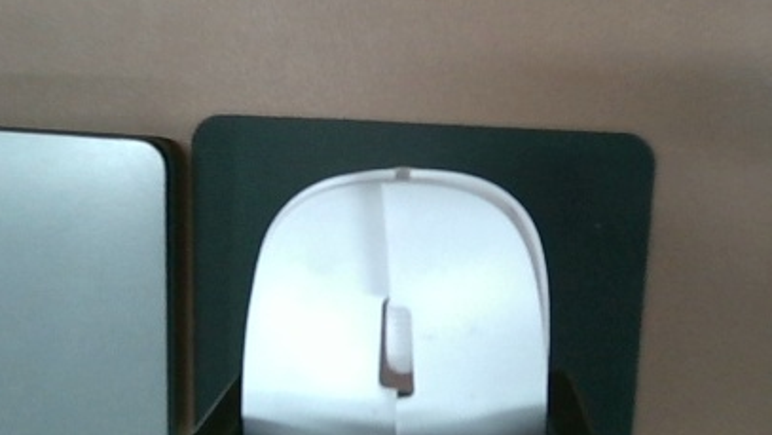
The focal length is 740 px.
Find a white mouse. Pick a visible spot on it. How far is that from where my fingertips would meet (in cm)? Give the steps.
Where the fingertips would meet: pixel (401, 432), depth ~ 16.4 cm
White mouse: pixel (393, 382), depth ~ 12.8 cm
Forward = object depth - fingertip depth = 12.8 - 16.4 = -3.6 cm
Right of the fingertips ~ 0.1 cm
Down from the fingertips ~ -2.2 cm
Total distance = sqrt(forward**2 + right**2 + down**2) = sqrt((-3.6)**2 + 0.1**2 + (-2.2)**2) = 4.2 cm
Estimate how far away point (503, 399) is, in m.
0.130
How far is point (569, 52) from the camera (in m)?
0.253
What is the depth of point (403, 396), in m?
0.128
